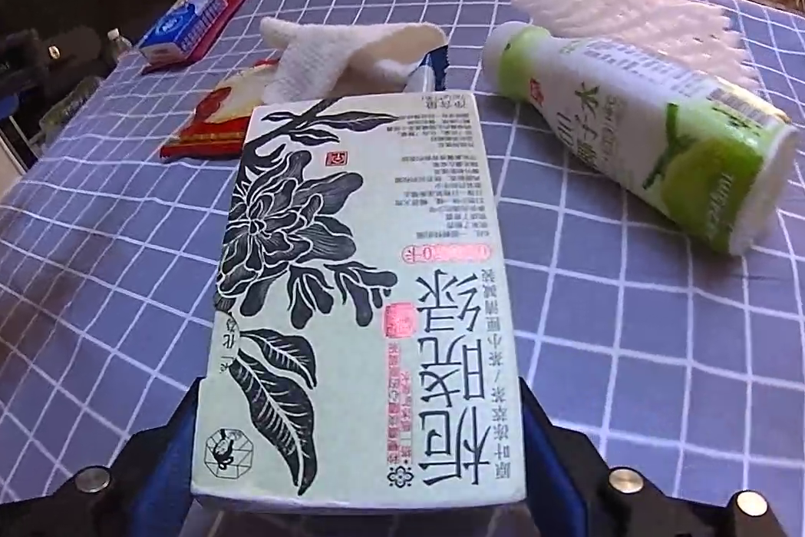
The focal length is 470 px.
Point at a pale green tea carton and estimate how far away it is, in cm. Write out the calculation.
Position in the image: (363, 264)
Opposite edges: (214, 316), (508, 295)
Span in pixels = √((508 − 214)² + (316 − 295)²) = 295 px
Real span ≈ 6.8 cm
Distance from the camera = focal length × real span / span in pixels = 470 × 6.8 / 295 = 10.8 cm
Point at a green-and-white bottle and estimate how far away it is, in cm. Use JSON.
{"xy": [654, 134], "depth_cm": 13.1}
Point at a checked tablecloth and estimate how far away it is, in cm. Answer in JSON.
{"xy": [670, 379], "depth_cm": 12.0}
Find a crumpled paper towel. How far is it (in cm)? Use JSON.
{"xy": [340, 57], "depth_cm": 20.6}
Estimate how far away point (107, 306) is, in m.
0.20
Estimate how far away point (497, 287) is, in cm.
10.3
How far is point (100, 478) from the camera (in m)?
0.07
